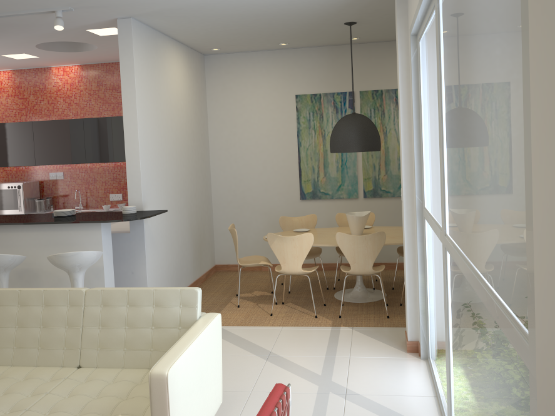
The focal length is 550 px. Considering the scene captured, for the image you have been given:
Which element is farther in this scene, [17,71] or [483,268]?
[17,71]

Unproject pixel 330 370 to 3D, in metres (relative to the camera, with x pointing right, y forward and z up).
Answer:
(0.42, 4.53, -1.30)

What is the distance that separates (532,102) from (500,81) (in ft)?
1.93

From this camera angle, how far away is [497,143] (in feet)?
5.79

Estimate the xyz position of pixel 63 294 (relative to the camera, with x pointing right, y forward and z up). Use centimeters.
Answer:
(-143, 374, -57)

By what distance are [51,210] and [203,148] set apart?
262cm

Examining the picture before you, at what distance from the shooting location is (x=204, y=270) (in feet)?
25.5

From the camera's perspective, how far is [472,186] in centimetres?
225

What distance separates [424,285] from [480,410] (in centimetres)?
229

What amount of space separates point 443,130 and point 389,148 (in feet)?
15.3

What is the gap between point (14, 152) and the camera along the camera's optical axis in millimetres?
8273

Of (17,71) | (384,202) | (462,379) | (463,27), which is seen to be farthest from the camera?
(17,71)

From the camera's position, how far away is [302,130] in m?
7.84

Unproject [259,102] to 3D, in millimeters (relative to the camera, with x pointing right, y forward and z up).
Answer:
(-253, 7913, 1524)

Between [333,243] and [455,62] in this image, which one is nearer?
[455,62]

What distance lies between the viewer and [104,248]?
524 centimetres

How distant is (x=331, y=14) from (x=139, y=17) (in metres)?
2.02

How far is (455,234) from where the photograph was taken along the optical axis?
9.24 feet

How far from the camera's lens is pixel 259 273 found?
26.5ft

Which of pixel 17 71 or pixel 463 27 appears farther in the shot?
pixel 17 71

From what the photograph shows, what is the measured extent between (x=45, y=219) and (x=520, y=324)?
4756mm

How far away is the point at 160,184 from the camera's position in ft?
20.5

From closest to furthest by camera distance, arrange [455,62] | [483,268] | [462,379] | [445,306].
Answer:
[483,268] → [455,62] → [462,379] → [445,306]
